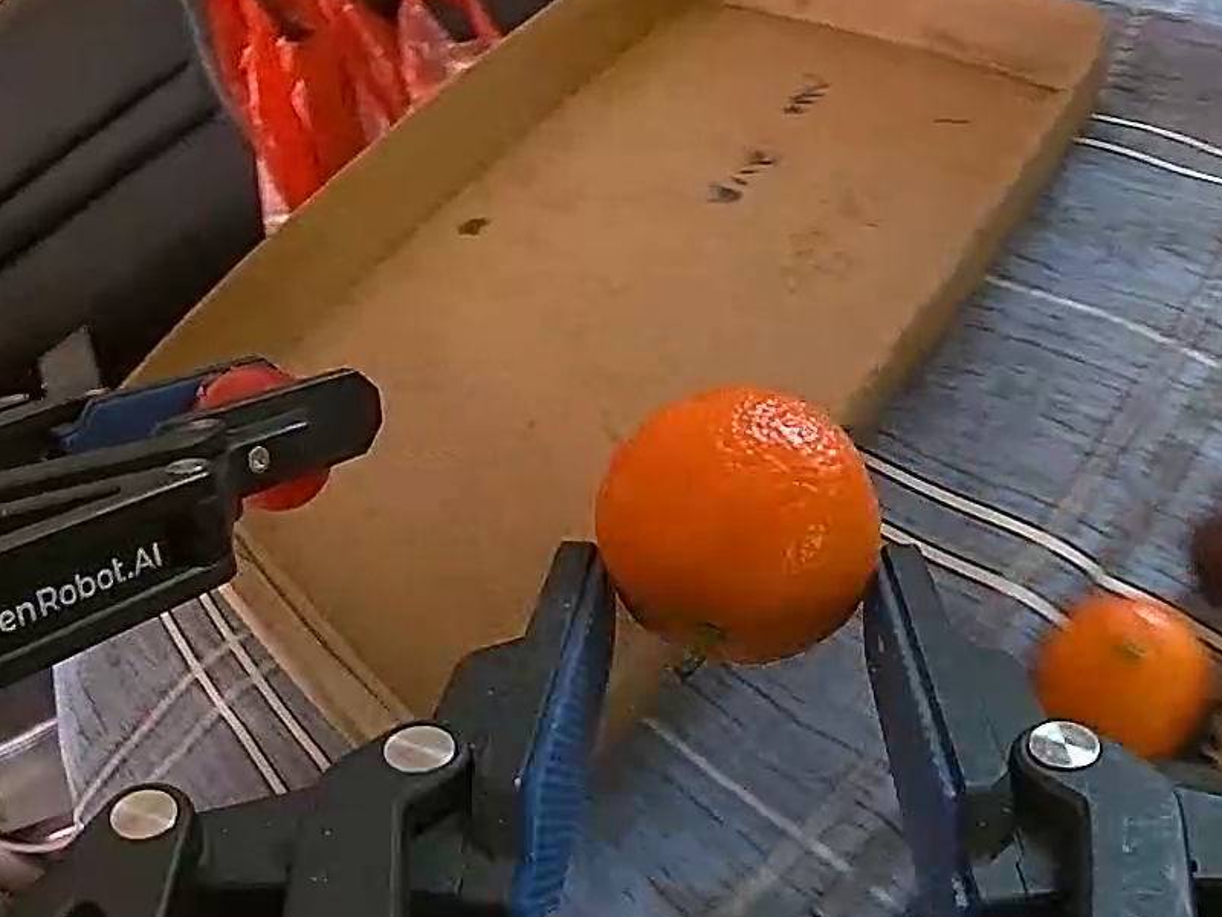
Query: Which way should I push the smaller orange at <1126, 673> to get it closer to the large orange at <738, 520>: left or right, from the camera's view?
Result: Left
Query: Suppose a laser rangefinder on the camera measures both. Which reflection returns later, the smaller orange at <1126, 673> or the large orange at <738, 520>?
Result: The smaller orange
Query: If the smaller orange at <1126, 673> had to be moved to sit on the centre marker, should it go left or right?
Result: Left
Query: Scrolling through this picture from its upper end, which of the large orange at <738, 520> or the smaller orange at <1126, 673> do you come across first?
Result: The large orange
